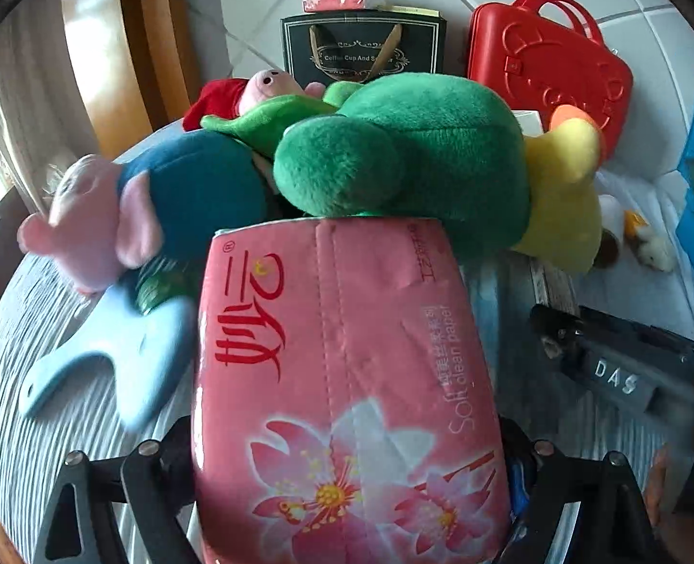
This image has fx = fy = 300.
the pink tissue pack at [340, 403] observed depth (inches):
2.8
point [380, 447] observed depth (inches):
2.6
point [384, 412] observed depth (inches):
2.8
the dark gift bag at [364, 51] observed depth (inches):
14.9
